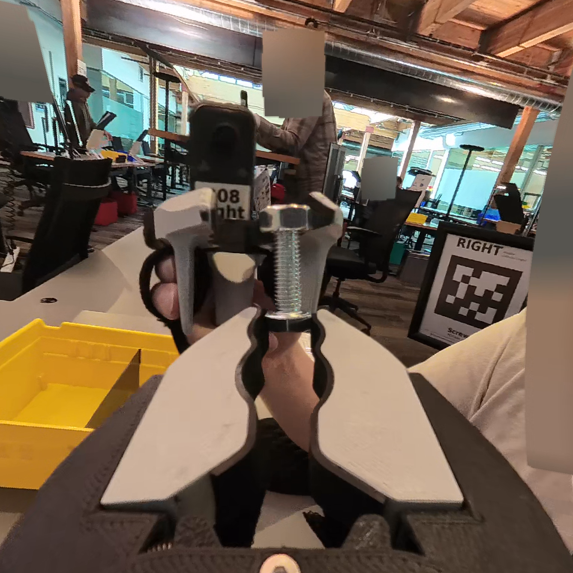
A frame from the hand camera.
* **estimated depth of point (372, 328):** 2804 mm
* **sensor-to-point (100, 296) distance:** 912 mm
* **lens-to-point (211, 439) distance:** 72 mm
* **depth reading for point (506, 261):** 754 mm
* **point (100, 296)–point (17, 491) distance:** 631 mm
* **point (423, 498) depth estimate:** 58 mm
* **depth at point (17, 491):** 342 mm
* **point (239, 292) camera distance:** 205 mm
